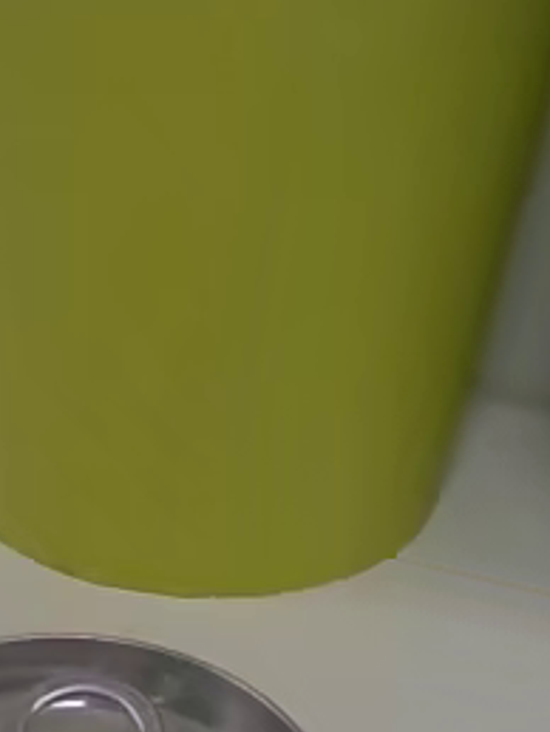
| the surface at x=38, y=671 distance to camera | 0.109 metres |
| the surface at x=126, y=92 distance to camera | 0.240 metres |
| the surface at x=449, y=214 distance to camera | 0.278 metres |
